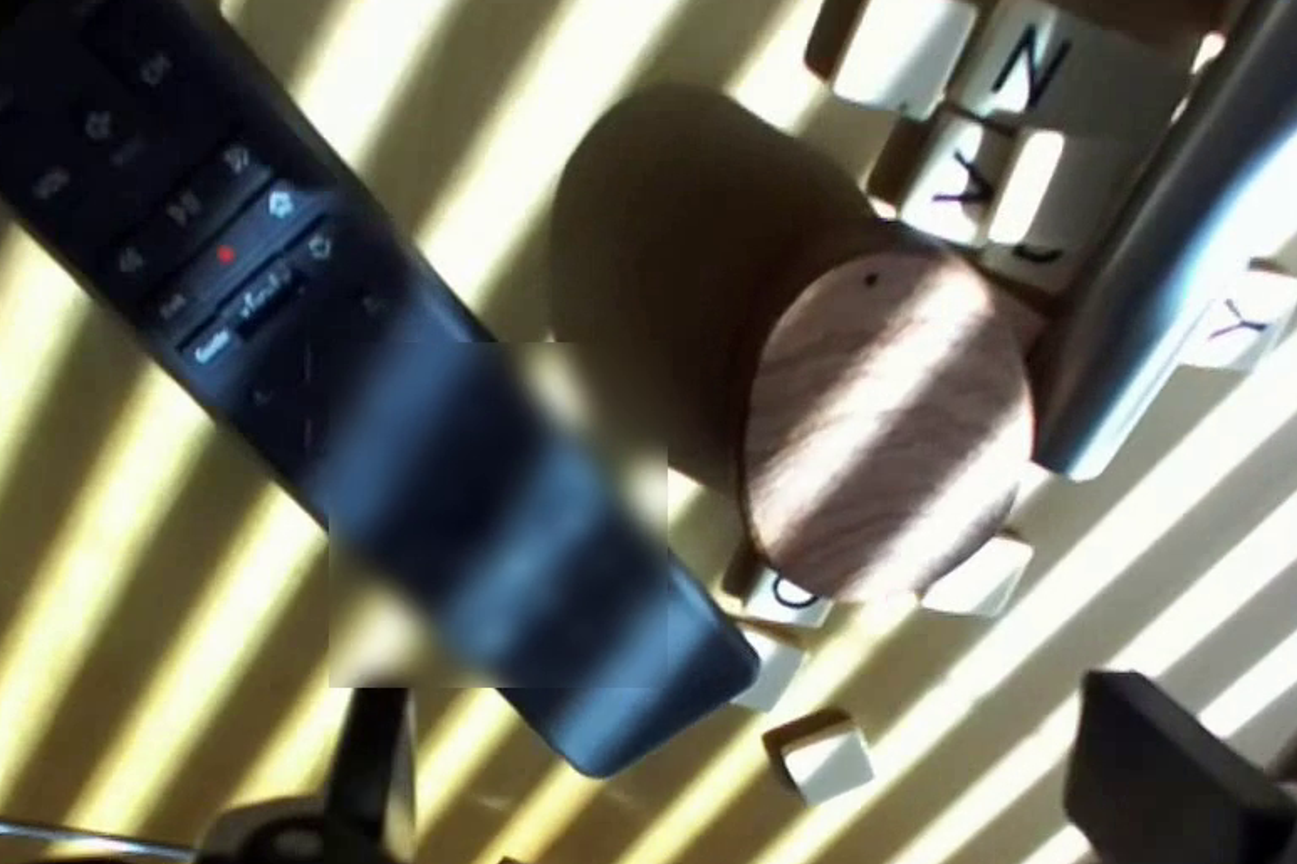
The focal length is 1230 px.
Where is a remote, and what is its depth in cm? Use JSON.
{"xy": [89, 86], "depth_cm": 18.5}
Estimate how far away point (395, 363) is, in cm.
20.9
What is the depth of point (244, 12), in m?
0.197
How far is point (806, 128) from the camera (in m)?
0.214
